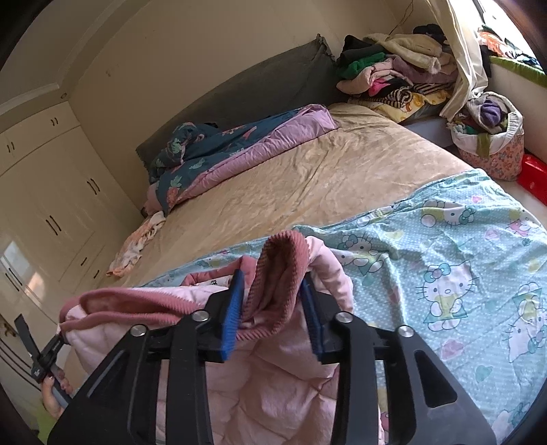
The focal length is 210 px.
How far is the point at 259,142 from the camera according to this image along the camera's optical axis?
1089 millimetres

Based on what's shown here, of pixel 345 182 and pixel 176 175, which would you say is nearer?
pixel 345 182

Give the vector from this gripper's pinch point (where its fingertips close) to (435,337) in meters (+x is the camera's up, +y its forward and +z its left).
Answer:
(-0.111, 0.053, -0.212)

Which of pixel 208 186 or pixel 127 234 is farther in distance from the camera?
pixel 127 234

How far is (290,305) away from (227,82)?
2038 mm

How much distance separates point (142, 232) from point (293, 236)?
1.322m

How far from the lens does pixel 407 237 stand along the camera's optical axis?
32.4cm

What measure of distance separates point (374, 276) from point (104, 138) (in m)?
3.084

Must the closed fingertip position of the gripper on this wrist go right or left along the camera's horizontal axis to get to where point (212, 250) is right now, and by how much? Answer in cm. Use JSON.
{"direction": "left", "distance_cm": 18.9}

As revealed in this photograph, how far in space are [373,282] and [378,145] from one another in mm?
527

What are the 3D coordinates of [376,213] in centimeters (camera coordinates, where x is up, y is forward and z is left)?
(2.4, 41.4, -22.5)

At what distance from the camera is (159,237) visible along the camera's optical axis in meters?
1.045

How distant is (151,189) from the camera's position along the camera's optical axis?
4.774 feet

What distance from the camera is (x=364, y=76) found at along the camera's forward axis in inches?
38.99

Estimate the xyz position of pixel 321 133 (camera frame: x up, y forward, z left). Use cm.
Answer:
(45.8, 96.7, -24.6)

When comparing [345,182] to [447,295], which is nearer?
[447,295]

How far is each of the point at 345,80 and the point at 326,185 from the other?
50.09 inches

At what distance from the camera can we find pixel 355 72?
1.066 metres

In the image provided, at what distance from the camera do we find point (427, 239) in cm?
29.6

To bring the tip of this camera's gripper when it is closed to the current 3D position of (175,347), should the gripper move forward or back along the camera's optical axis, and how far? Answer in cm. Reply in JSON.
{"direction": "back", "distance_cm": 7.4}

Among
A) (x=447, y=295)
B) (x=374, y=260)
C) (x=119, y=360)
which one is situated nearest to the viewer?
(x=119, y=360)

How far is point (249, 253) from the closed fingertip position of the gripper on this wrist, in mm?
393

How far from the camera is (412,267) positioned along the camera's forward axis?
0.913 ft

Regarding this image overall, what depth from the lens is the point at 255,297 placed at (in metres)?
0.103

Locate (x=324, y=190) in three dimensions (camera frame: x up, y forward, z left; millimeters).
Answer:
(97, 587, -151)

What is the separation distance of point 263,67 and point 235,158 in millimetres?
1058

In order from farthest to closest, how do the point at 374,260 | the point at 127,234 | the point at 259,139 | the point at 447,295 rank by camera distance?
1. the point at 127,234
2. the point at 259,139
3. the point at 374,260
4. the point at 447,295
